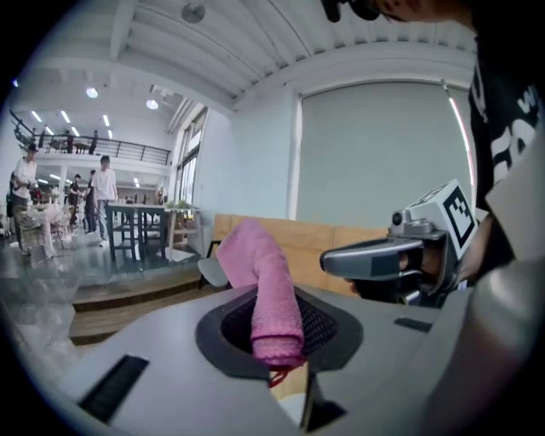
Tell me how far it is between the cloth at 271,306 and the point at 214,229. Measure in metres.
I'd say 1.91 m.
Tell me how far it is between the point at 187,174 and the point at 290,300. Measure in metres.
I'd say 5.05 m.
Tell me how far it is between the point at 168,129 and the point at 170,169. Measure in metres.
I'd say 1.98 m.
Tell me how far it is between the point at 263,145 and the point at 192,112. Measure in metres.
I'd say 5.14 m.
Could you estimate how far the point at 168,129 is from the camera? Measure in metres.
4.15 m from the camera.
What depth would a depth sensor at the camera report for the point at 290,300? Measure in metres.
0.07 m, roughly.
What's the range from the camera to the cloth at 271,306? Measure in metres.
Roughly 0.07 m from the viewpoint.
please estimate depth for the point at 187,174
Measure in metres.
It's roughly 3.84 m from the lens.
